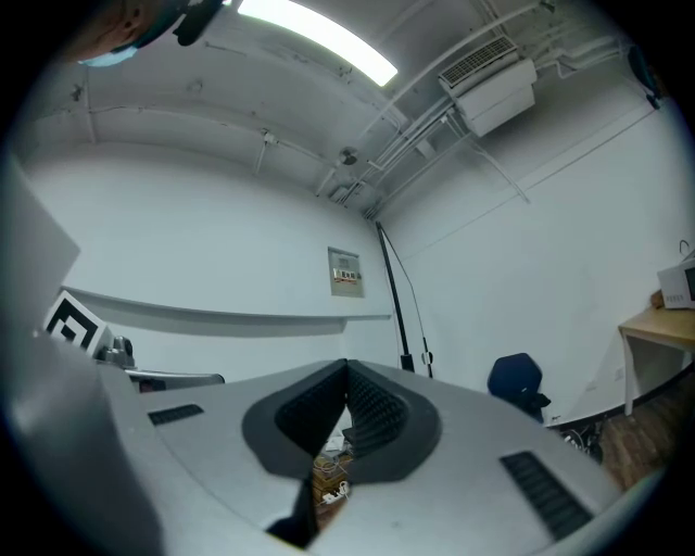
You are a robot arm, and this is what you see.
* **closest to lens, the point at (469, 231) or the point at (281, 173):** The point at (469, 231).
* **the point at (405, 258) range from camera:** 6.9 feet.
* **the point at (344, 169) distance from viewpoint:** 6.0 feet.
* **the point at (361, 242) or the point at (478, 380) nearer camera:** The point at (478, 380).
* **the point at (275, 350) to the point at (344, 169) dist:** 6.9 feet.
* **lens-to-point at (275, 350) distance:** 4.0 feet.
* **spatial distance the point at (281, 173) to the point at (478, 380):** 10.3 feet.
